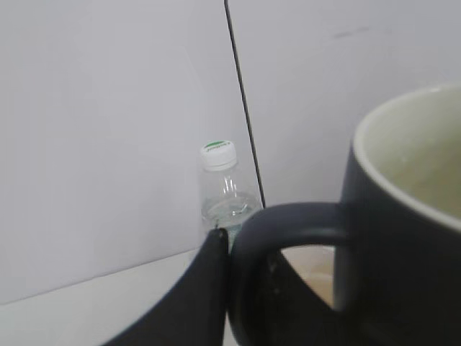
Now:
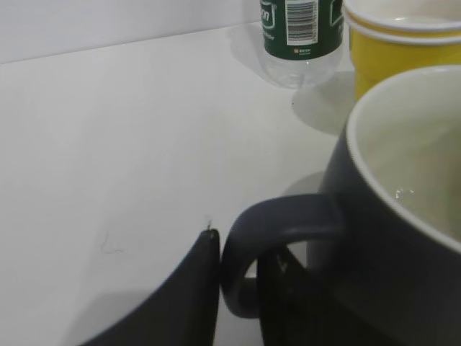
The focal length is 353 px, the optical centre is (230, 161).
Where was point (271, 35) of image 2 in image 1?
hidden
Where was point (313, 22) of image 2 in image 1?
hidden
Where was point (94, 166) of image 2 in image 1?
out of view
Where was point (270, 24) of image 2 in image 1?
hidden
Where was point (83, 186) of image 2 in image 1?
out of view
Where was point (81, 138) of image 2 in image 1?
out of view
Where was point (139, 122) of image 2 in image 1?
out of view
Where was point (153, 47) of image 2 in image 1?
[131, 279]
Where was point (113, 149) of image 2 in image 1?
out of view
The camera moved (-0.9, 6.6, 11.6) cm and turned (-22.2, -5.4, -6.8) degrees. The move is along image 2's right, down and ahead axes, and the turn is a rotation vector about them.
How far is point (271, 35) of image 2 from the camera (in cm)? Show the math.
Match in image 1: hidden, so can't triangulate
Depth by eye ≈ 25.2 cm
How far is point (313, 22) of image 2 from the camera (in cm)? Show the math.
Match in image 1: hidden, so can't triangulate
Depth by eye ≈ 23.5 cm
